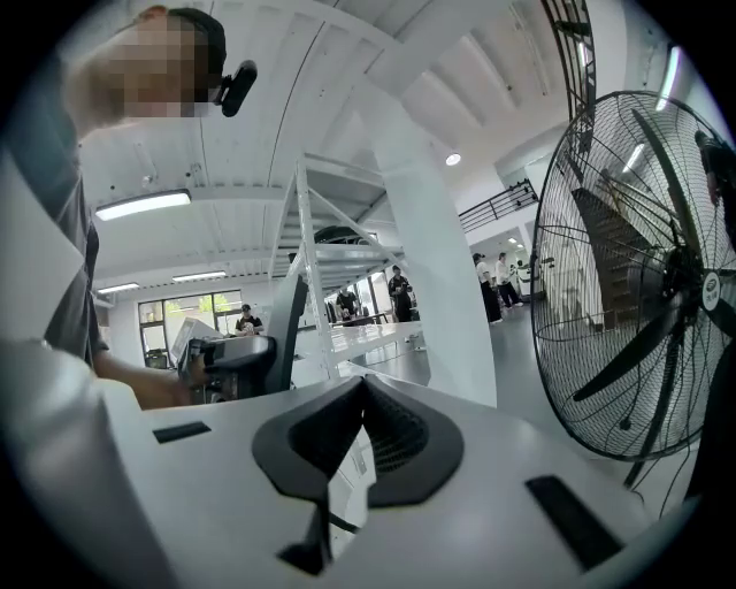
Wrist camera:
Prompt: How much distance lies between the handset at x=285, y=327 and pixel x=398, y=198, point to point?
1. 1.86 m
2. 4.08 m
3. 0.85 m
Response: 3. 0.85 m

Prompt: I wonder if the handset at x=285, y=327 is further away from the camera than pixel x=355, y=217.
1. Yes
2. No
Response: 2. No

Prompt: As seen in the photo, which lies farther from the camera: pixel x=398, y=198 or pixel x=492, y=227?
1. pixel x=492, y=227
2. pixel x=398, y=198
Response: 1. pixel x=492, y=227

